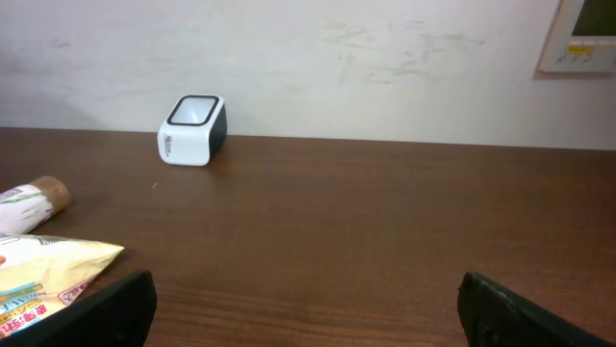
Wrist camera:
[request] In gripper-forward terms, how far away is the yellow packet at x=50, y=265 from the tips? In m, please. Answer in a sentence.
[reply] For the fingertips to be even with the yellow packet at x=50, y=265, the arm must advance 0.131 m.
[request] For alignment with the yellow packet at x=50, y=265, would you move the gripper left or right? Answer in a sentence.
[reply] To reach the yellow packet at x=50, y=265, the hand has to go left.
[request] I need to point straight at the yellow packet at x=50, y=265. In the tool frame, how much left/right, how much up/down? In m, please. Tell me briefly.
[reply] Move 0.215 m left and 0.108 m down.
